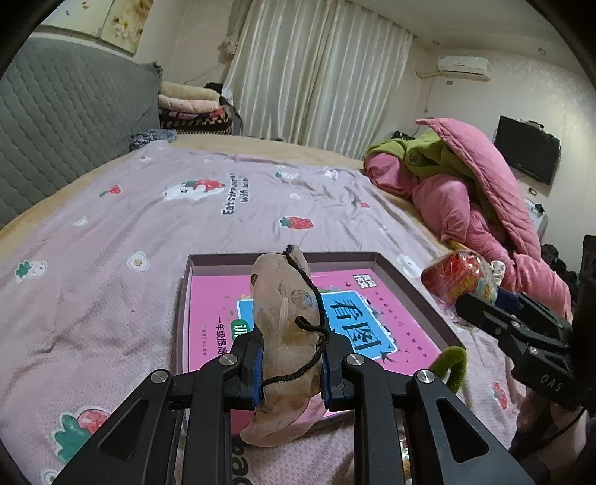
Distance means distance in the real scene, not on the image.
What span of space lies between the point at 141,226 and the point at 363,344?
384 millimetres

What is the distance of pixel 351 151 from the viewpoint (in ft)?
8.92

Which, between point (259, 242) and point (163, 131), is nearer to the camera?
point (259, 242)

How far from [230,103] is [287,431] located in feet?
8.72

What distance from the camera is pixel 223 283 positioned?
28.6 cm

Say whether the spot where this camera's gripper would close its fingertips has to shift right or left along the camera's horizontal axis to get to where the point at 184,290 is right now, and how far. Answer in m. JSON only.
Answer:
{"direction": "left", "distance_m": 0.121}

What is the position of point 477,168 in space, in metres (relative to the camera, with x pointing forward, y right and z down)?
(0.524, 0.587, -0.280)

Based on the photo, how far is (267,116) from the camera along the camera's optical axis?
230.6cm

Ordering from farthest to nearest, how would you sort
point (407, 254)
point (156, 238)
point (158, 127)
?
1. point (158, 127)
2. point (407, 254)
3. point (156, 238)

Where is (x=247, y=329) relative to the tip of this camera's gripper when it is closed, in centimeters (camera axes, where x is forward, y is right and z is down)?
(10.4, -5.0, 4.4)

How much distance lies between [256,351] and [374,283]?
294mm

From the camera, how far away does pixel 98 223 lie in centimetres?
30.9

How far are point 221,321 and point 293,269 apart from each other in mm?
164

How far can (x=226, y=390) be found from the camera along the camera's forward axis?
0.07 metres

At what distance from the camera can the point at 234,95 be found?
2022 mm

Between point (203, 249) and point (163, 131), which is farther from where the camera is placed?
point (163, 131)

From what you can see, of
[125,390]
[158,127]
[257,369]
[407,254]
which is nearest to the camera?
[257,369]

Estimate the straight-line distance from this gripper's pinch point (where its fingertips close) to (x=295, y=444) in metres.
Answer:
0.11

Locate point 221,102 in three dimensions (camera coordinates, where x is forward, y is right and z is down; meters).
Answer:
(1.735, -0.683, -1.446)

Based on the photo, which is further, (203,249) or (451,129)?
(451,129)

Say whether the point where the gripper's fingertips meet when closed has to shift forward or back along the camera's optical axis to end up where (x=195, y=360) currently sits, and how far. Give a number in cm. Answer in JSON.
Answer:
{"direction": "forward", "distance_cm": 5.4}

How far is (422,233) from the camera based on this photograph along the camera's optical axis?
0.54m

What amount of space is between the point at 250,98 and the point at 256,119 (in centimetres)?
26.9

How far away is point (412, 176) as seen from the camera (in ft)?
2.85

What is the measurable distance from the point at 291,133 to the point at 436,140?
6.749 ft

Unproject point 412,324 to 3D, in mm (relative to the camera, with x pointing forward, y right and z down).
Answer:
(274, 161, 93)

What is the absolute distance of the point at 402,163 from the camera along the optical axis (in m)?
0.89
